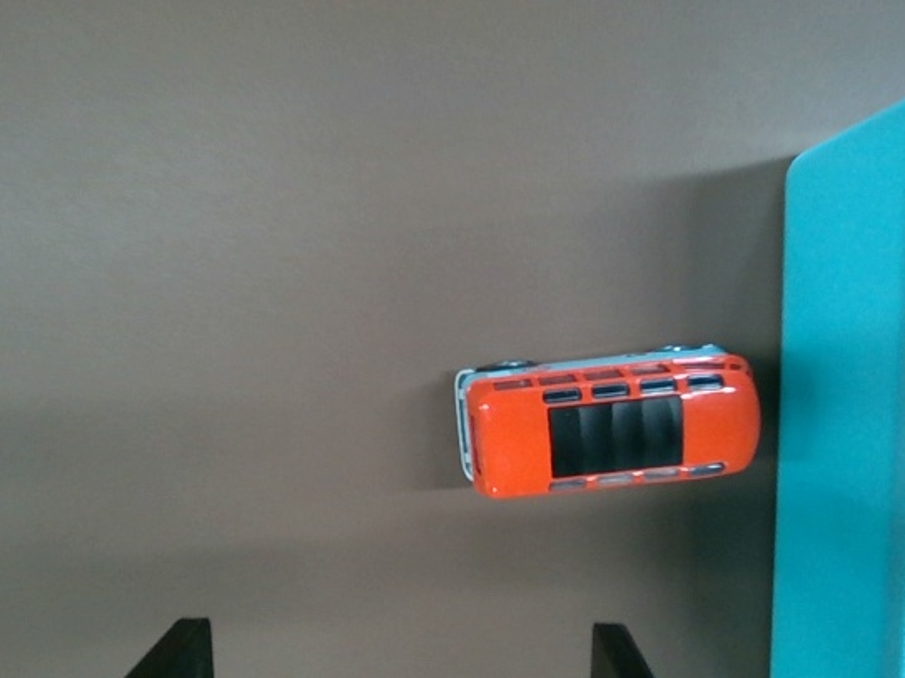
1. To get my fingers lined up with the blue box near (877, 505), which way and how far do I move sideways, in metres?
right: 0.158 metres
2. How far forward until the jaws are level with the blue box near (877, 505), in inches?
2.2 inches
